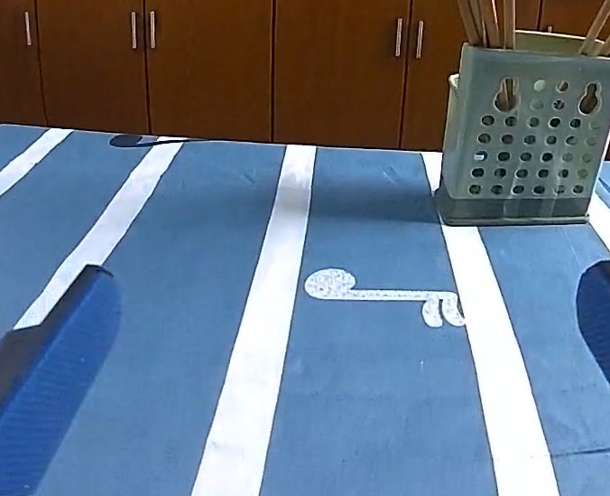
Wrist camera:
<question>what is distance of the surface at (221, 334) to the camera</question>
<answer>0.323 meters.</answer>
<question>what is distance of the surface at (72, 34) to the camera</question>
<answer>1.511 meters.</answer>
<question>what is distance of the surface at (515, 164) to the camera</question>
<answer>0.403 meters.</answer>
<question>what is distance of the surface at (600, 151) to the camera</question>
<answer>0.396 meters.</answer>
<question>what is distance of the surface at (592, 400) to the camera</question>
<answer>0.270 meters.</answer>
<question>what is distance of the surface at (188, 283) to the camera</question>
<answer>0.361 meters.</answer>
